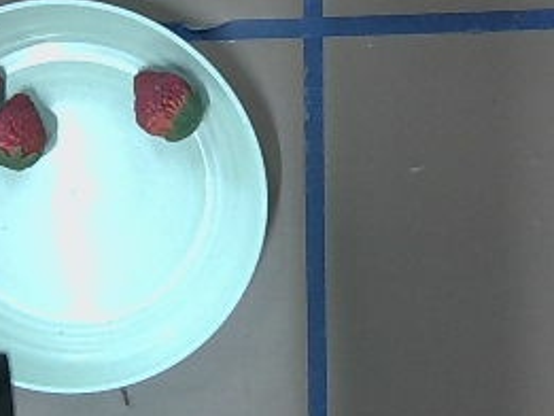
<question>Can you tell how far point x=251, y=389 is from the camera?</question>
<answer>~21.0 inches</answer>
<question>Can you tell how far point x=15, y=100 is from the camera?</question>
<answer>~18.9 inches</answer>
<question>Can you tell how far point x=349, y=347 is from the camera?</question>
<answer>~20.8 inches</answer>
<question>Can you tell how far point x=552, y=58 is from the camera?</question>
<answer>~19.4 inches</answer>
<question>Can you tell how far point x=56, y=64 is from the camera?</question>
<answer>~19.1 inches</answer>
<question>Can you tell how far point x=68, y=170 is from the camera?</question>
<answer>~19.7 inches</answer>
